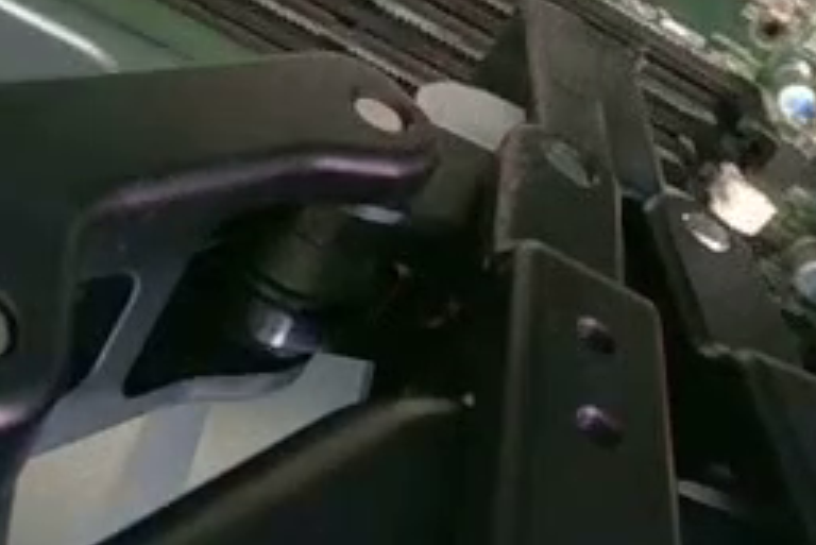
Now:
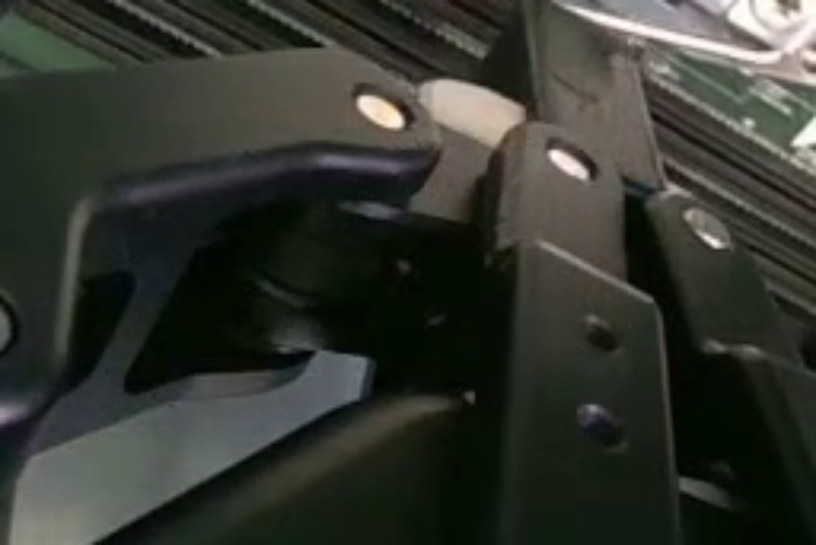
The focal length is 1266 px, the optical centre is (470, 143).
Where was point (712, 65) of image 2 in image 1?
out of view
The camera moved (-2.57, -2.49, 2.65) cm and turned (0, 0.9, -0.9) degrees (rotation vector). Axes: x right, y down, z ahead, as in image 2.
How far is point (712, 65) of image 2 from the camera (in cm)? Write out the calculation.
Match in image 1: out of view, so can't triangulate
Depth by eye ~ 17.8 cm
